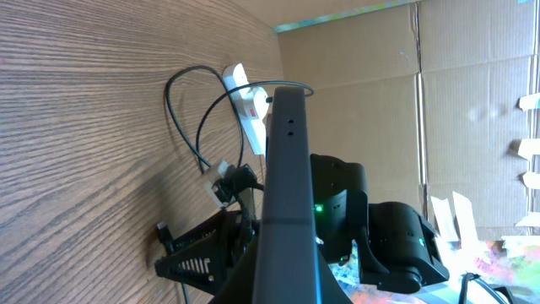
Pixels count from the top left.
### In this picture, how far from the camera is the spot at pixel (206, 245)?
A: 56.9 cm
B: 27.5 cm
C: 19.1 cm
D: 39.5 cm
B

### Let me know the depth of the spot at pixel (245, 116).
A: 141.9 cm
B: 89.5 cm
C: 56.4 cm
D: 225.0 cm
C

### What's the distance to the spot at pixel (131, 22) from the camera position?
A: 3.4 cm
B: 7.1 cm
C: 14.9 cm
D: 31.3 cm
D

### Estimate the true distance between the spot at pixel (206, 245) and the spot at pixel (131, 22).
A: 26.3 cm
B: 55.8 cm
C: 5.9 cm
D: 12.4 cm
A

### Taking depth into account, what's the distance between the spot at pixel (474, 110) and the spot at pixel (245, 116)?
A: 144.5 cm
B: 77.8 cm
B

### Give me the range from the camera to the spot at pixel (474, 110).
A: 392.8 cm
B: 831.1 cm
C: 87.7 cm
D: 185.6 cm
C

